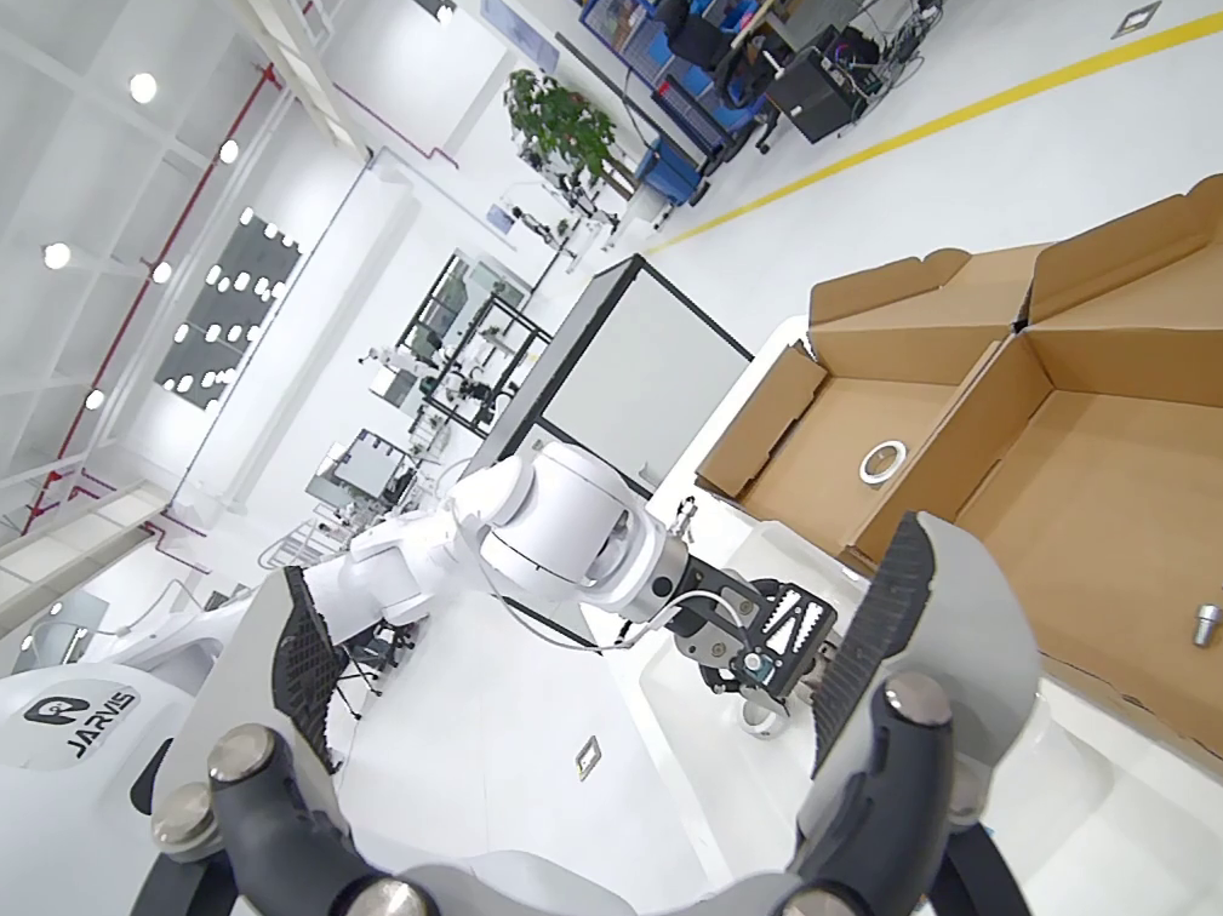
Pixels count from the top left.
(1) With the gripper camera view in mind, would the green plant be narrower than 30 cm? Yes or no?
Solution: No
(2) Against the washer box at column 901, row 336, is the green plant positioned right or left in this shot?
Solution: Left
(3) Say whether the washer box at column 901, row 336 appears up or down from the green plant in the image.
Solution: Down
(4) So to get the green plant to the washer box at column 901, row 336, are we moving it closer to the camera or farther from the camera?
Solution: Closer
